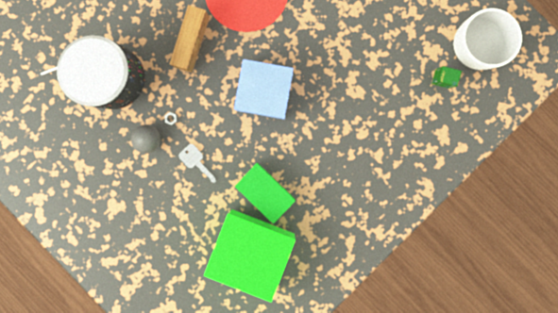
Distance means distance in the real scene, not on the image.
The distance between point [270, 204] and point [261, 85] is 0.135 m.
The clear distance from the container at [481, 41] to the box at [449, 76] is 0.016 m.
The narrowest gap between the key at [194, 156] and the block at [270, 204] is 0.024 m.
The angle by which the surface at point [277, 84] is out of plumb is 90°.
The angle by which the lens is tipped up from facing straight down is 1°.
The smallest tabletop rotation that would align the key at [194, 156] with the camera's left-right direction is 47°.
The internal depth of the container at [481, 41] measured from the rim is 0.053 m.
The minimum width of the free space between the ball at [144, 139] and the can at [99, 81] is 0.029 m.
